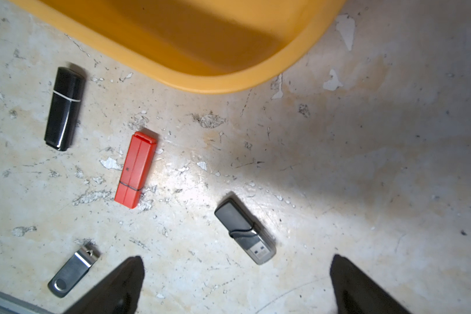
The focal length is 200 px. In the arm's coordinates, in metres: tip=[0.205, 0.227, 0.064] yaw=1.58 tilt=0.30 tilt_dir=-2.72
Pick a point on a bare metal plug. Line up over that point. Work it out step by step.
Bare metal plug: at (260, 251)
Going straight down, the gripper lands at: (237, 218)
Error right in the image ≈ 0.017 m
Error up in the image ≈ -0.024 m
Image right, in the arm's axes = (cos(yaw), sin(yaw)) = (cos(1.58), sin(1.58)) = (-0.009, 1.000)
Image up, in the arm's axes = (-sin(yaw), cos(yaw)) = (-1.000, -0.009)
Move = error right × image right + error up × image up = 0.017 × (-0.009, 1.000) + (-0.024) × (-1.000, -0.009) = (0.024, 0.017) m
Goal = tip + move = (0.205, 0.227) + (0.024, 0.017) = (0.229, 0.244) m
Length of the move = √(0.024² + 0.017²) = 0.029 m
Lined up already (within 0.02 m)? 0.029 ≥ 0.02, so no
